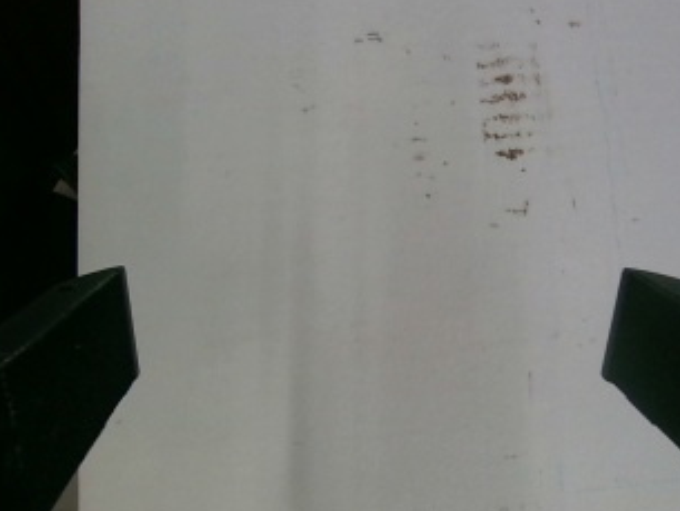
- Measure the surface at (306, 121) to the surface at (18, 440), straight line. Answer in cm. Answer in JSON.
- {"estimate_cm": 23.0}
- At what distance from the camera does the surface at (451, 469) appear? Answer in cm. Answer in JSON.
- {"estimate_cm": 25.8}
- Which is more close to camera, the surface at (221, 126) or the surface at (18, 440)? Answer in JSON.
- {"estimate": "surface at (18, 440)"}
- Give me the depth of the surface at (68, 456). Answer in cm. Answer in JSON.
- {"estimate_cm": 7.2}
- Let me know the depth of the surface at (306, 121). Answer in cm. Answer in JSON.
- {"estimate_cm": 26.8}
